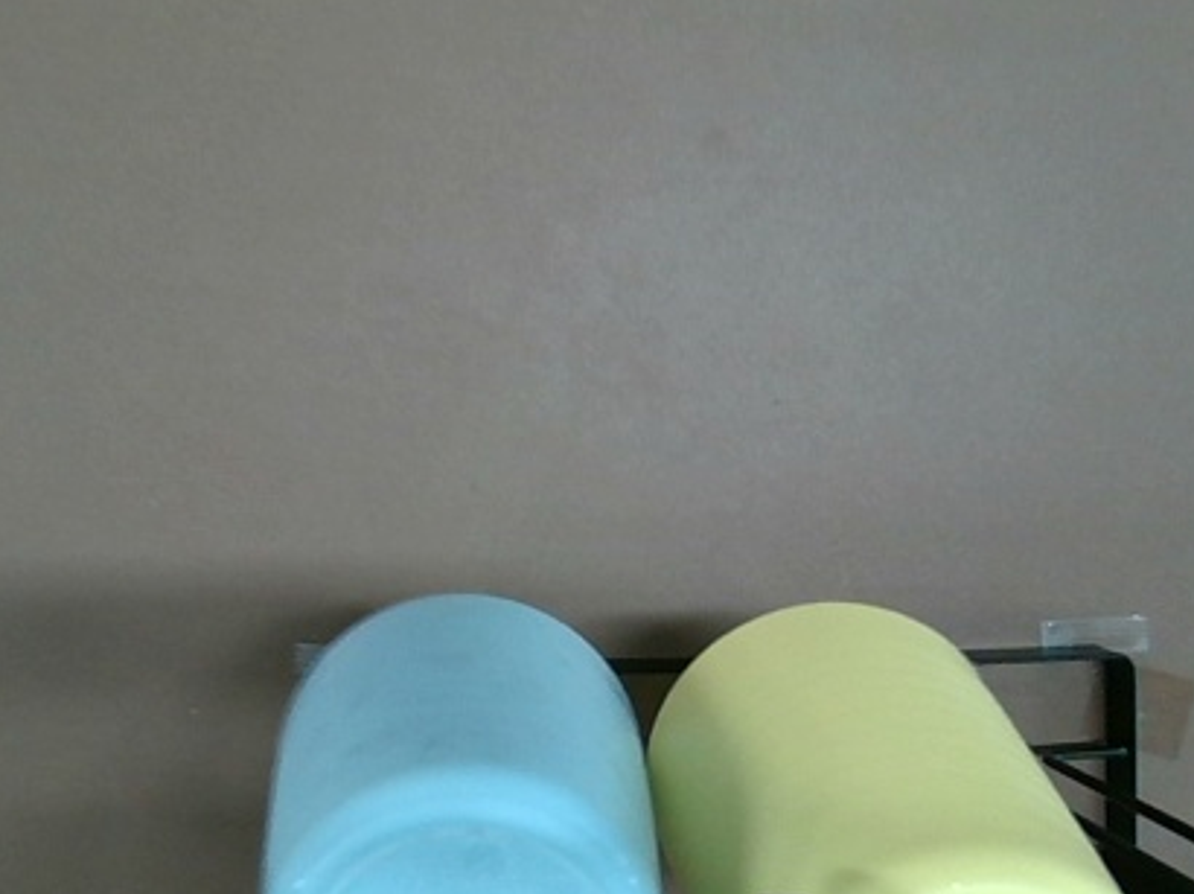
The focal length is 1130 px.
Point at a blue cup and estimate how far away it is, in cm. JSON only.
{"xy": [461, 877], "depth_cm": 16.1}
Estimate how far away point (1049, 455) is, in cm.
32.1
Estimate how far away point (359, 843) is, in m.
0.161
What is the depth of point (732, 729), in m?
0.209
